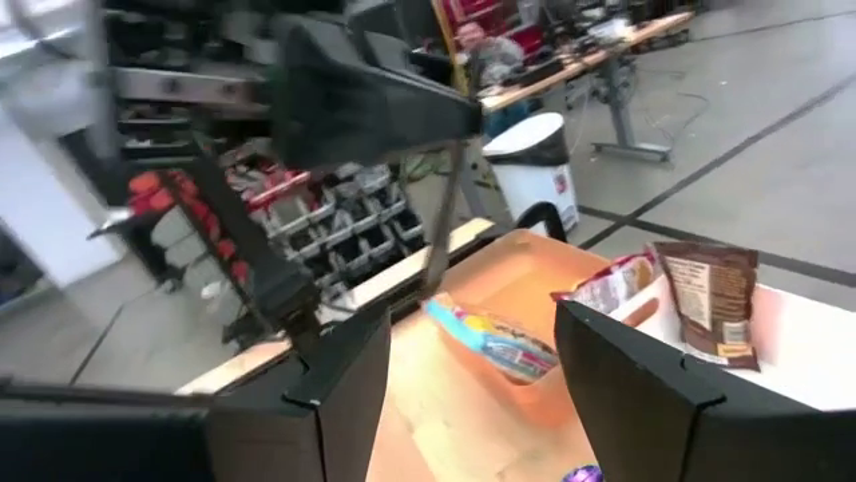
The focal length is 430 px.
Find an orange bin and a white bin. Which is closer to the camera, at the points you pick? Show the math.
Orange bin: pixel (527, 265), depth ~ 63.6 cm
White bin: pixel (524, 154), depth ~ 208.4 cm
Compare the depths: 63.6 < 208.4
Answer: orange bin
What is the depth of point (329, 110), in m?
0.18
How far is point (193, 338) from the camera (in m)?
3.00
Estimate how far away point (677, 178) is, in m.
2.46
